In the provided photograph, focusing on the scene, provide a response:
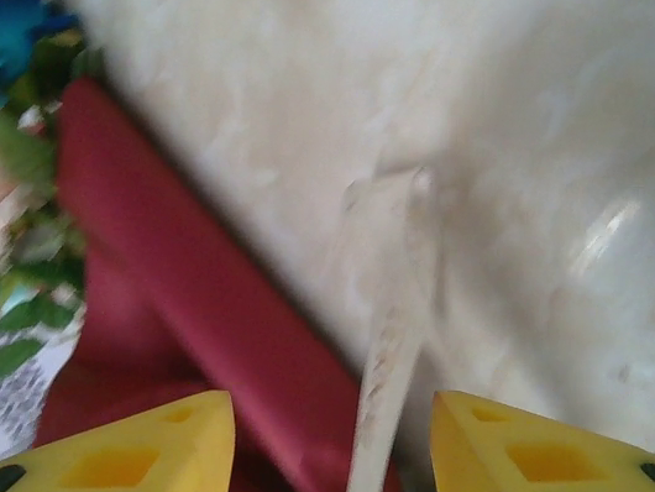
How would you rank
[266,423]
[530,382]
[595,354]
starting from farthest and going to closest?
1. [266,423]
2. [530,382]
3. [595,354]

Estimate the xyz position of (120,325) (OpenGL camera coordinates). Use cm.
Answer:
(-10.3, -4.0, -24.3)

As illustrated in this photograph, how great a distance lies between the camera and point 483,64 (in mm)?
123

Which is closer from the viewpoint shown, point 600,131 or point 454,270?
point 600,131

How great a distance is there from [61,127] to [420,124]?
0.185m

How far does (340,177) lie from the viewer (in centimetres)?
17.5

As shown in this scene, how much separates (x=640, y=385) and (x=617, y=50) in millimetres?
90

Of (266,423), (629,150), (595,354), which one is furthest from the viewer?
(266,423)

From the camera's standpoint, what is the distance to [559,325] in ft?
0.467

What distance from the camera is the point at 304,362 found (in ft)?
0.676

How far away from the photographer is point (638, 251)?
0.118 meters

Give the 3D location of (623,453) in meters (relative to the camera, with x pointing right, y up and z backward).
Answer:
(0.041, -0.029, -0.067)

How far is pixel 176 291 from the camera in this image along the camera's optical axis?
0.696 ft

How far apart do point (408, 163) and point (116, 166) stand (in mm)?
144

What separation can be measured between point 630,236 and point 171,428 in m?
0.111

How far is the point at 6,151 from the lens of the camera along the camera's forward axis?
9.10 inches

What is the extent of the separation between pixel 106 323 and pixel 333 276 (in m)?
0.124

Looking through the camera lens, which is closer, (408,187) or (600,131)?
(600,131)

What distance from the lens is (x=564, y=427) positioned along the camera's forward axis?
0.244ft

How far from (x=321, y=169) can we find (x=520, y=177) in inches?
2.92

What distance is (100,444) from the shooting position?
2.82 inches

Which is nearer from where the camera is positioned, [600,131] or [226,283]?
[600,131]

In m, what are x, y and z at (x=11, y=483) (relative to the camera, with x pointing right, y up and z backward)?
(-0.040, -0.030, -0.061)
